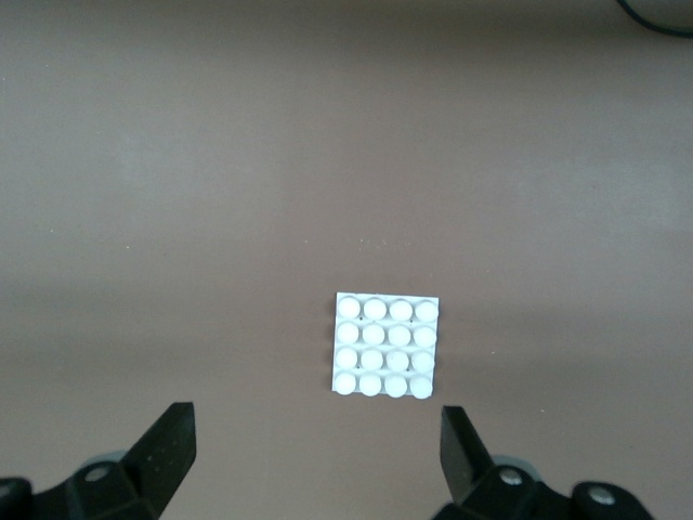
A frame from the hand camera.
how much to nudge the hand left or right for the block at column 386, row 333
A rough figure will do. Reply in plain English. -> To line the gripper up with the block at column 386, row 333, it needs to move 6 centimeters right.
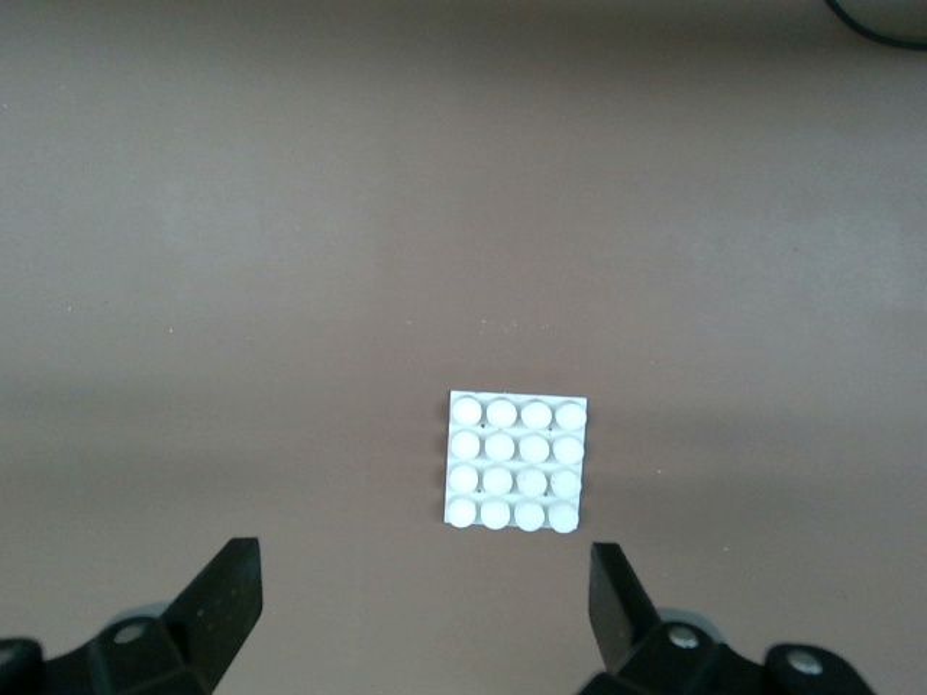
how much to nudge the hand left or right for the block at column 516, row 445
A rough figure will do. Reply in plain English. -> To line the gripper up with the block at column 516, row 445, it needs to move 6 centimeters right.
